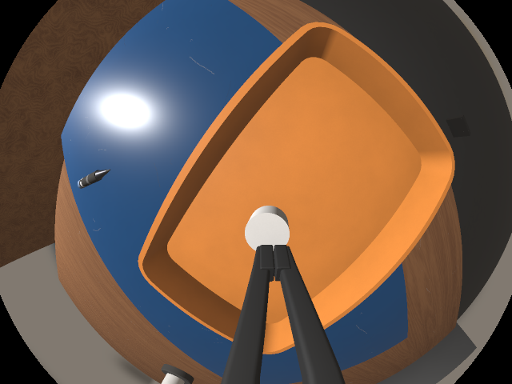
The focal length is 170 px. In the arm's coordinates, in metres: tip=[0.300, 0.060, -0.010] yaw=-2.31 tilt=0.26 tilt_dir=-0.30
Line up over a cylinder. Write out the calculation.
Cylinder: pixel (267, 227)
Spot straight below the gripper: (273, 247)
Gap right in the picture ≈ -0.004 m
Gap up in the picture ≈ 0.015 m
Picture right, in the arm's axes = (cos(yaw), sin(yaw)) = (cos(-2.31), sin(-2.31)) = (-0.674, -0.739)
Picture up, in the arm's axes = (-sin(yaw), cos(yaw)) = (0.739, -0.674)
Move = gap right × picture right + gap up × picture up = -0.004 × (-0.674, -0.739) + 0.015 × (0.739, -0.674) = (0.014, -0.007) m
New position = tip + move = (0.300, 0.060) + (0.014, -0.007) = (0.314, 0.053) m
Distance to move = √(0.014² + (-0.007)²) = 0.016 m
Already lined up (within 0.02 m)? 0.016 < 0.02, so yes
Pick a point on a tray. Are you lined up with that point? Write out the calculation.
Tray: pixel (312, 166)
Spot straight below the gripper: (273, 247)
Gap right in the picture ≈ 0.028 m
Gap up in the picture ≈ 0.057 m
Picture right, in the arm's axes = (cos(yaw), sin(yaw)) = (cos(-2.31), sin(-2.31)) = (-0.674, -0.739)
Picture up, in the arm's axes = (-sin(yaw), cos(yaw)) = (0.739, -0.674)
Move = gap right × picture right + gap up × picture up = 0.028 × (-0.674, -0.739) + 0.057 × (0.739, -0.674) = (0.023, -0.059) m
New position = tip + move = (0.300, 0.060) + (0.023, -0.059) = (0.323, 0.001) m
Distance to move = √(0.023² + (-0.059)²) = 0.063 m
Lined up (within 0.02 m)? 0.063 ≥ 0.02, so no
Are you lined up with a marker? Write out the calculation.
Marker: pixel (92, 178)
Spot straight below the gripper: (273, 247)
Gap right in the picture ≈ -0.221 m
Gap up in the picture ≈ 0.049 m
Picture right, in the arm's axes = (cos(yaw), sin(yaw)) = (cos(-2.31), sin(-2.31)) = (-0.674, -0.739)
Picture up, in the arm's axes = (-sin(yaw), cos(yaw)) = (0.739, -0.674)
Move = gap right × picture right + gap up × picture up = -0.221 × (-0.674, -0.739) + 0.049 × (0.739, -0.674) = (0.185, 0.130) m
New position = tip + move = (0.300, 0.060) + (0.185, 0.130) = (0.485, 0.190) m
Distance to move = √(0.185² + 0.130²) = 0.226 m
Lined up (within 0.02 m)? 0.226 ≥ 0.02, so no
